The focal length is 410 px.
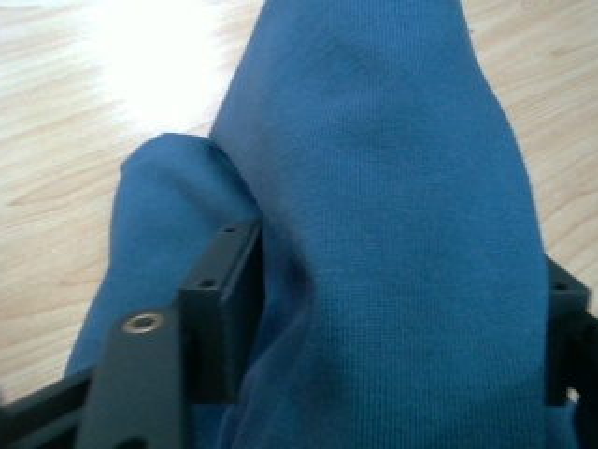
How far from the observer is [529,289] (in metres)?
0.06

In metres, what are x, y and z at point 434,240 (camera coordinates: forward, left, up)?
(0.065, -0.022, -0.003)

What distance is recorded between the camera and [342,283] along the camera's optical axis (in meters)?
0.07

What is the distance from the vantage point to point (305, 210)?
0.07 meters

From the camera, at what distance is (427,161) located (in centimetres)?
6.8

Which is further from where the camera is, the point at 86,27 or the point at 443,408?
the point at 86,27

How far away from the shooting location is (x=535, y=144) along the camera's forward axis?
24.3 centimetres

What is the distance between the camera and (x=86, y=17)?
0.974 ft

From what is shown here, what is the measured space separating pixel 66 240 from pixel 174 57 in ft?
0.47

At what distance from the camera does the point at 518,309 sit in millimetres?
62

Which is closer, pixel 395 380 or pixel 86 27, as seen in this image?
pixel 395 380

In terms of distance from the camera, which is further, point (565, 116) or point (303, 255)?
point (565, 116)

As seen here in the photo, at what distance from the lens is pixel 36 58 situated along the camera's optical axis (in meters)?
0.27

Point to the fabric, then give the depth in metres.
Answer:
(382,188), 0.068 metres

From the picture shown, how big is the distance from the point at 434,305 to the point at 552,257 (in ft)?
0.58

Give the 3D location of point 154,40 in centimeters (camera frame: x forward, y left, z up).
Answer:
(28.6, 9.9, 12.7)
